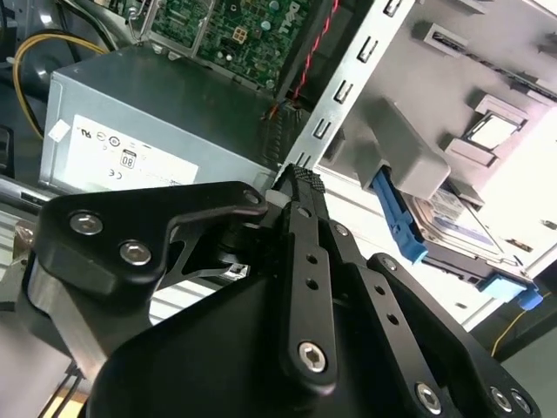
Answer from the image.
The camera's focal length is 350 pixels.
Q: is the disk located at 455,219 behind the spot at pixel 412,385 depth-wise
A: Yep
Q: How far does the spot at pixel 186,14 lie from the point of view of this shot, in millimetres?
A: 294 millimetres
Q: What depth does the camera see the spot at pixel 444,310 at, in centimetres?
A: 10.3 centimetres
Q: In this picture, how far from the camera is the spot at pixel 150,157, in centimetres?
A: 21.5 centimetres
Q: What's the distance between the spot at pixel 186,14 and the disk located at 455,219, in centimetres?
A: 29.1 centimetres
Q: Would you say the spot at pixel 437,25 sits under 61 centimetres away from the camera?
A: Yep
